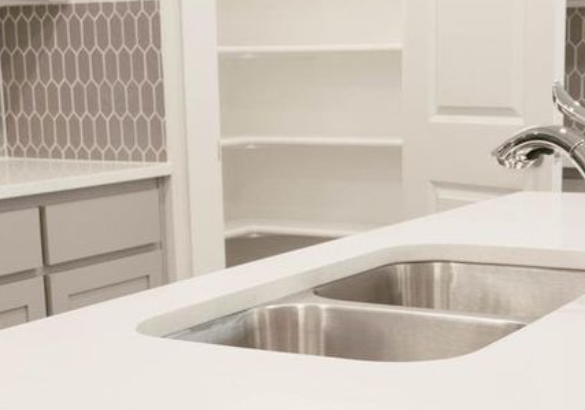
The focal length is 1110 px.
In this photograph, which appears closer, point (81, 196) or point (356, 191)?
point (81, 196)

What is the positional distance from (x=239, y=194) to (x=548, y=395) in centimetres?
367

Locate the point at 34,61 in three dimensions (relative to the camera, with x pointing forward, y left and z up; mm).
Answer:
(3713, 854, 476)

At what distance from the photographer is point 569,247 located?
5.58ft

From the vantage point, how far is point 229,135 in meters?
4.54

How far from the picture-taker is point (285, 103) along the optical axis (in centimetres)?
450

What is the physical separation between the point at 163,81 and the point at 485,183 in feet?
3.37

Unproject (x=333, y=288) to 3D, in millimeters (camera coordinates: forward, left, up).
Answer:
(1677, -62, -126)

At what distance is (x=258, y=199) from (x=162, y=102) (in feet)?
4.04

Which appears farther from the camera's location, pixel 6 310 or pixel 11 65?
pixel 11 65

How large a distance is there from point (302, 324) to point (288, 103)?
119 inches

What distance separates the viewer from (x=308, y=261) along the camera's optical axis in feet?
5.54

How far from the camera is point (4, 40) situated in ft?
12.4

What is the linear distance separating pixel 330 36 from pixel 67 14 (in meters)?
1.15

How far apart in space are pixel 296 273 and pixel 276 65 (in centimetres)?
297

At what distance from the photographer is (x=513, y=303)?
5.62 ft

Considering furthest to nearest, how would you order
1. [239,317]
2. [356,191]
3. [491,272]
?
[356,191] → [491,272] → [239,317]

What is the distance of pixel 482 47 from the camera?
3.31 m

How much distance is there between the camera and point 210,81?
3.56 metres

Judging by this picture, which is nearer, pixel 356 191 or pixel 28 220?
pixel 28 220

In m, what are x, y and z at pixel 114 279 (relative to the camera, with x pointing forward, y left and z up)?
(3.28, 0.52, -0.22)

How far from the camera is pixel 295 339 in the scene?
5.06 ft

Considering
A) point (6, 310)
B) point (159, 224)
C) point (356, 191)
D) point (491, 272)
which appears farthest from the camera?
point (356, 191)
